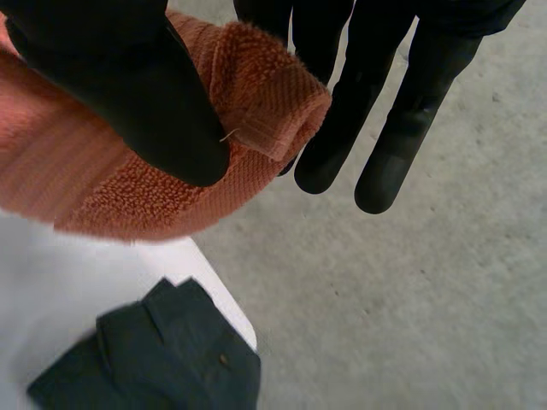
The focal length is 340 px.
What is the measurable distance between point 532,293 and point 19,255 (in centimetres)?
85.1

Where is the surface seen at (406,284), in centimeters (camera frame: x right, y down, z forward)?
(28.0, 16.9, 69.1)

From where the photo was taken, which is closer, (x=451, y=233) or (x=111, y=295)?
(x=111, y=295)

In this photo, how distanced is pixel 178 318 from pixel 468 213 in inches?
21.85

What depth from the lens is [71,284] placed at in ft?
1.436

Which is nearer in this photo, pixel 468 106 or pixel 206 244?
pixel 468 106

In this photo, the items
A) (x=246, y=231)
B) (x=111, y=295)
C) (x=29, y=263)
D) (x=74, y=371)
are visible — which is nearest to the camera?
(x=74, y=371)

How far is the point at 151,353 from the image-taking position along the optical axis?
356 millimetres

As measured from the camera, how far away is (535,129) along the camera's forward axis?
23.28 inches

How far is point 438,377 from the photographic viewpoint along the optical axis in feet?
2.349

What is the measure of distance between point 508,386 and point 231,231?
2.170 ft

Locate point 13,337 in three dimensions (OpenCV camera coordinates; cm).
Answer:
(-26.8, 14.2, 34.8)

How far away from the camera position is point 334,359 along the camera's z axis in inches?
29.81

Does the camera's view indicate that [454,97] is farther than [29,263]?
Yes

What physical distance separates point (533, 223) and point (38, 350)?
2.608ft

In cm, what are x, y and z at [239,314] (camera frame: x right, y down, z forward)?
(-6.9, 25.3, 75.6)

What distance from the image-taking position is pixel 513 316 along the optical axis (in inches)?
26.01

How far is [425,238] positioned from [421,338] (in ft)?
0.724

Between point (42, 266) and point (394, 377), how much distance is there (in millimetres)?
712

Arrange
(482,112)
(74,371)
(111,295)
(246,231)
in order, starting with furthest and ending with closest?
(246,231) → (482,112) → (111,295) → (74,371)

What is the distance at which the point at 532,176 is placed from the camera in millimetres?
606

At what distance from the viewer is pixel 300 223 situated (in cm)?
71.0

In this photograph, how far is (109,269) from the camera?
50.7 centimetres
